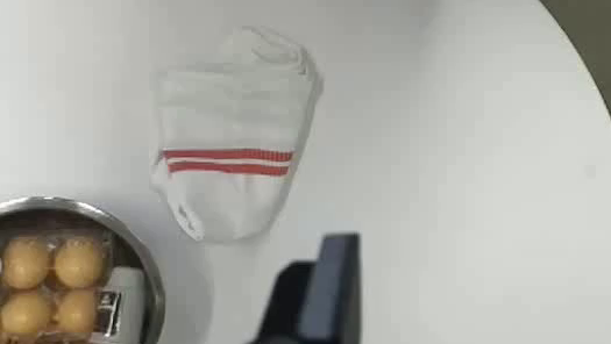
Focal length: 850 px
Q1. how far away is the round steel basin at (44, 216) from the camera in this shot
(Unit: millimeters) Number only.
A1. 819

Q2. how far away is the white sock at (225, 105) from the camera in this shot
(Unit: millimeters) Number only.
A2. 795

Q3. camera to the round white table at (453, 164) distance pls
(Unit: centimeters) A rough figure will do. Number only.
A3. 84

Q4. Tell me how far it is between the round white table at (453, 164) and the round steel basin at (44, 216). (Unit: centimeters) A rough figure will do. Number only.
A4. 38

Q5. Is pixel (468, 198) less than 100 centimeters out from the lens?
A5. yes

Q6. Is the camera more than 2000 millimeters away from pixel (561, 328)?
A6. no

